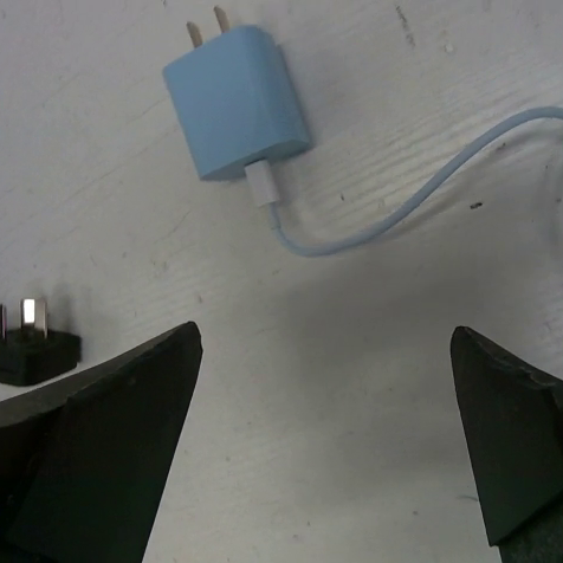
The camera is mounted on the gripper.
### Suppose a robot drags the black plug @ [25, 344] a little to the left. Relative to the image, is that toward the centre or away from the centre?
Away from the centre

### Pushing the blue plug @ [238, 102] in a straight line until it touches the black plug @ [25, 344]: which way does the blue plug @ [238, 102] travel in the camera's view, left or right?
Left

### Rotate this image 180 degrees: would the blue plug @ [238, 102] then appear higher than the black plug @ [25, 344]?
No

